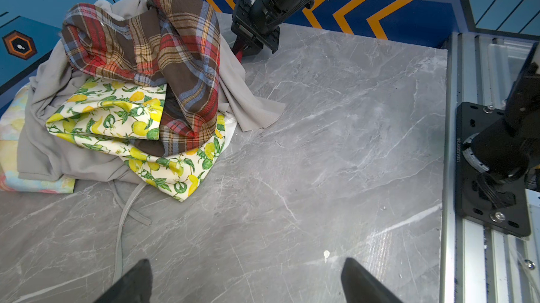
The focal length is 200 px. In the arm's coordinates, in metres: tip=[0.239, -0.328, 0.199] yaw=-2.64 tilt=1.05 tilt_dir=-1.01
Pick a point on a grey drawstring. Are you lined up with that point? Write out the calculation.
Grey drawstring: at (122, 215)
Going straight down, the gripper lands at: (262, 287)
Gap right in the image ≈ -0.199 m
Gap up in the image ≈ 0.086 m
Image right, in the arm's axes = (cos(yaw), sin(yaw)) = (cos(-2.64), sin(-2.64)) = (-0.877, -0.481)
Image up, in the arm's axes = (-sin(yaw), cos(yaw)) = (0.481, -0.877)
Move = gap right × image right + gap up × image up = -0.199 × (-0.877, -0.481) + 0.086 × (0.481, -0.877) = (0.216, 0.020) m
Target = tip + move = (0.239, -0.328) + (0.216, 0.020) = (0.455, -0.308) m
Distance to move = √(0.216² + 0.020²) = 0.217 m
Lined up (within 0.02 m)? 0.217 ≥ 0.02, so no
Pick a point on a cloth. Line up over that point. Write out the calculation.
Cloth: at (232, 82)
Going straight down, the gripper lands at: (262, 287)
Gap right in the image ≈ -0.033 m
Gap up in the image ≈ 0.277 m
Image right, in the arm's axes = (cos(yaw), sin(yaw)) = (cos(-2.64), sin(-2.64)) = (-0.877, -0.481)
Image up, in the arm's axes = (-sin(yaw), cos(yaw)) = (0.481, -0.877)
Move = gap right × image right + gap up × image up = -0.033 × (-0.877, -0.481) + 0.277 × (0.481, -0.877) = (0.162, -0.227) m
Target = tip + move = (0.239, -0.328) + (0.162, -0.227) = (0.401, -0.555) m
Distance to move = √(0.162² + (-0.227)²) = 0.279 m
Lined up to begin with (within 0.02 m)? 0.279 ≥ 0.02, so no
